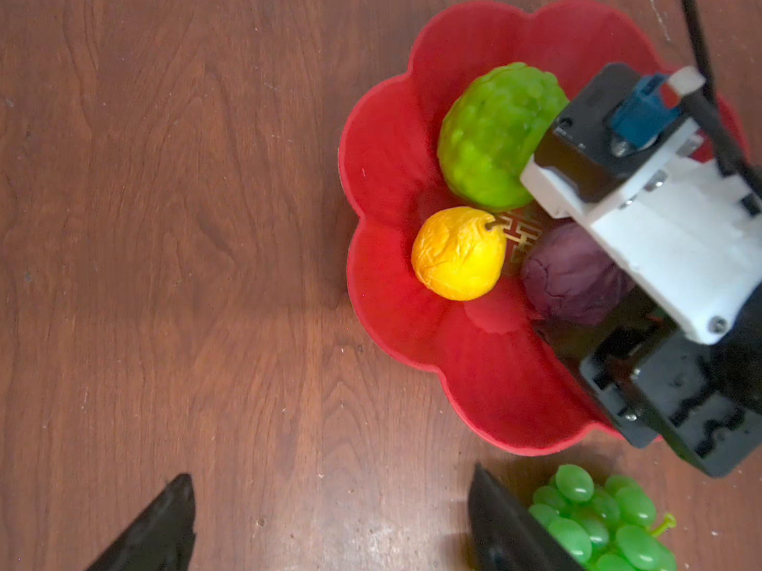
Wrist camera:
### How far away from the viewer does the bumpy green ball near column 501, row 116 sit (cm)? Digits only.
19.3

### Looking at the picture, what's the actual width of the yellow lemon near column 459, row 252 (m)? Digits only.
0.051

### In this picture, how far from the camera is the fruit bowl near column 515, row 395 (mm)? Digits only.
197

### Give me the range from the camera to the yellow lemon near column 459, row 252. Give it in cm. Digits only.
19.7

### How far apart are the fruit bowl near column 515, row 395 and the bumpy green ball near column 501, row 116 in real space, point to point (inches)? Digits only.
5.7

